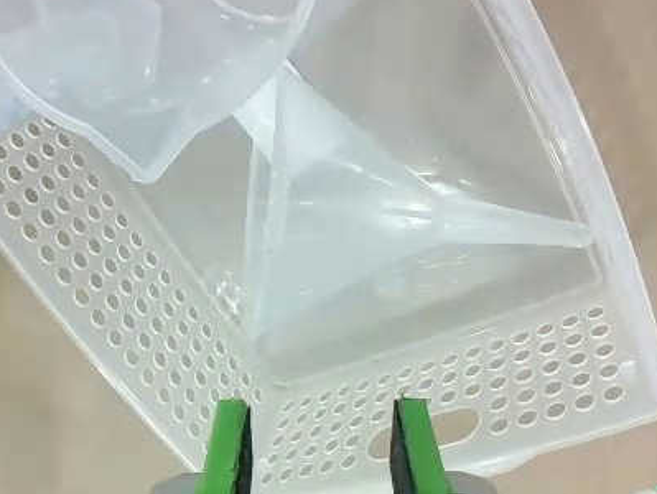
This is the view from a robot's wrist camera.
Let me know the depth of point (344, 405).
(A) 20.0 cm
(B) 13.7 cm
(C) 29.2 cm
C
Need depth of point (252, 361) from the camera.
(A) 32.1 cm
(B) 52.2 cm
A
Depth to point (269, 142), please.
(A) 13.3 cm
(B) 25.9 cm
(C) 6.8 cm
B
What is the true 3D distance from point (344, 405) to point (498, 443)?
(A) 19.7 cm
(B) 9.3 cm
B
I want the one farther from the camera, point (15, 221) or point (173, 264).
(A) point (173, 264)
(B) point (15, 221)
A
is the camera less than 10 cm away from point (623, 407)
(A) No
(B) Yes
A
